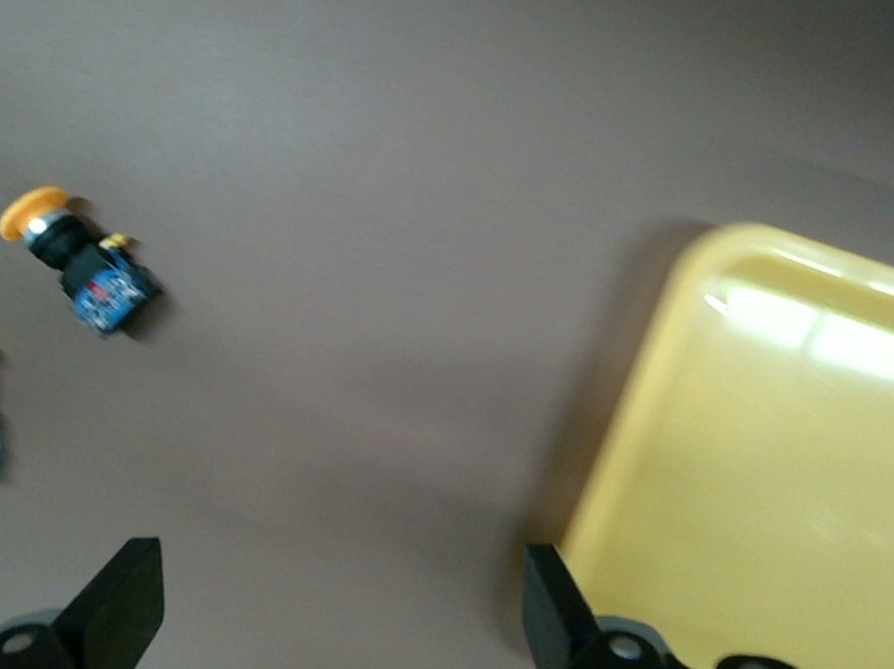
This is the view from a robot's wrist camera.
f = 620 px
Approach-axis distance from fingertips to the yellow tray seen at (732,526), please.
Around 0.168 m forward.

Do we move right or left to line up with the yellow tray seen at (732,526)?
Going by the photo, right.

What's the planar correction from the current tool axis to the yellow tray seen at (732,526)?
Go 0.204 m right and 0.070 m down.

